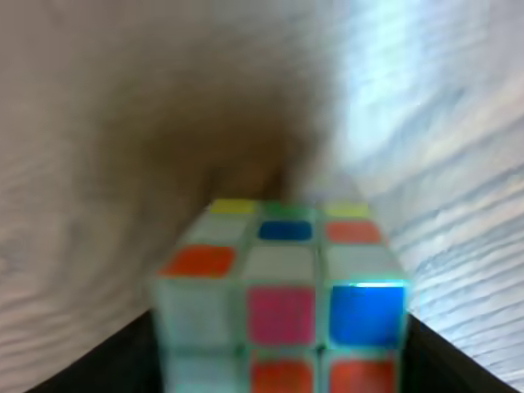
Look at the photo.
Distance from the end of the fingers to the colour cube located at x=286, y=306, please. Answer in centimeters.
1.3 cm

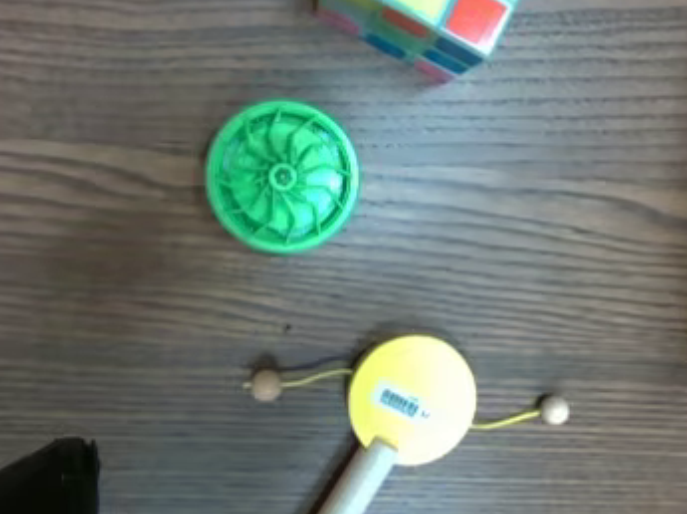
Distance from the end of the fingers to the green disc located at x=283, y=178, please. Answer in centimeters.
14.0 cm

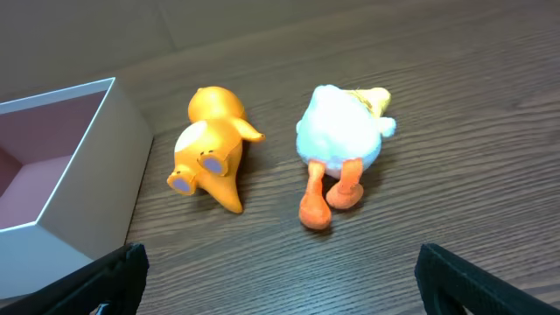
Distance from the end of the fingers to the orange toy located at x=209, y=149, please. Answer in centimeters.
16.6 cm

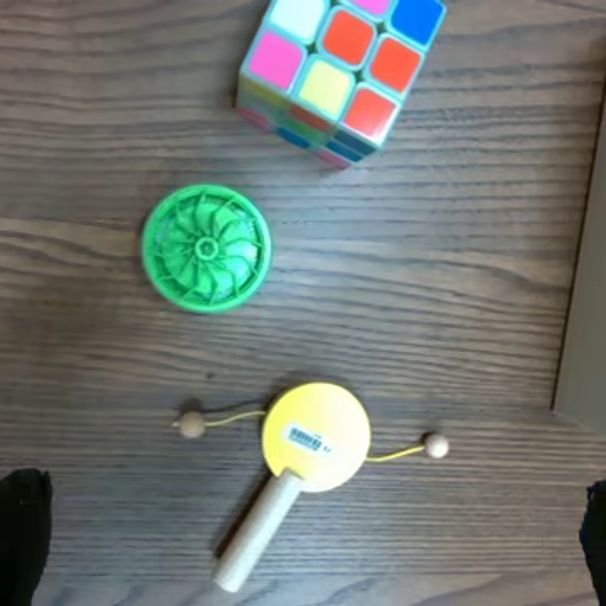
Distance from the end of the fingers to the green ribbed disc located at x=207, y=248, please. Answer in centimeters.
14.0 cm

